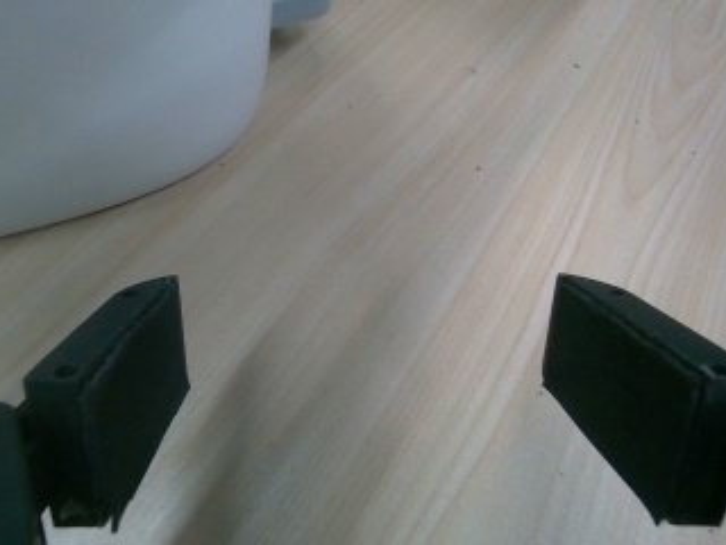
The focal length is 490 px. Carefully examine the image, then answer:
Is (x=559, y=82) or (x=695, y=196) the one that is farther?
(x=559, y=82)

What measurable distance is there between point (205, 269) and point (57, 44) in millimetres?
67

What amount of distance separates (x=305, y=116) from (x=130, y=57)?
7.8 cm

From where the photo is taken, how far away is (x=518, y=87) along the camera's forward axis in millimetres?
214

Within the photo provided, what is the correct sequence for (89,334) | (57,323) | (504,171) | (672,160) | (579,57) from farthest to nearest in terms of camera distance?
(579,57)
(672,160)
(504,171)
(57,323)
(89,334)

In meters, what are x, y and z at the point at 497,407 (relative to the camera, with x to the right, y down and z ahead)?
(0.037, 0.037, 0.140)

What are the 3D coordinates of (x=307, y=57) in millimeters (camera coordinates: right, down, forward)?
(-23, -87, 198)

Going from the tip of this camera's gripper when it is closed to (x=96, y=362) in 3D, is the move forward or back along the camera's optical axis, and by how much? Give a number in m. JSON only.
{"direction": "back", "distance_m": 0.050}

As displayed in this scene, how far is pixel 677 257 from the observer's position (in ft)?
0.597

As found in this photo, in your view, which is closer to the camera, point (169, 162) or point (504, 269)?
point (169, 162)

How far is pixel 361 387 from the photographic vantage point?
13.5 centimetres

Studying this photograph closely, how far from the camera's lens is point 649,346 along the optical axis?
0.249 feet

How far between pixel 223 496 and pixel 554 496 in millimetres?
84

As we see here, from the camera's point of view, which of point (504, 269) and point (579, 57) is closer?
point (504, 269)

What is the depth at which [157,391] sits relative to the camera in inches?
3.20

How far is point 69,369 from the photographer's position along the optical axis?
2.46 inches

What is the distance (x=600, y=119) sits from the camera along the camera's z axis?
213mm

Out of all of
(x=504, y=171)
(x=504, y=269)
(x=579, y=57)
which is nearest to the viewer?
(x=504, y=269)

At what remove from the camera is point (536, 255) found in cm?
17.0

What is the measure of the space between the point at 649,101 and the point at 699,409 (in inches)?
7.90

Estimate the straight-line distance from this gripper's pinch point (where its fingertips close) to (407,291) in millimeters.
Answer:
42

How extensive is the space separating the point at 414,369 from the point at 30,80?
11.9cm

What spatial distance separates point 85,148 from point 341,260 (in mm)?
78

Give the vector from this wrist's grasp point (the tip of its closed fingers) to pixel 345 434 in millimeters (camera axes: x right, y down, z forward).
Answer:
(-4, 35, 14)

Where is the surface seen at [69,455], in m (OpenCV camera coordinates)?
(-0.039, 0.024, 0.061)

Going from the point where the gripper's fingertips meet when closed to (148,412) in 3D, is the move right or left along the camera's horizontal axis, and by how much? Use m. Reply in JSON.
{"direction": "left", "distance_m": 0.034}

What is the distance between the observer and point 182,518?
110 millimetres
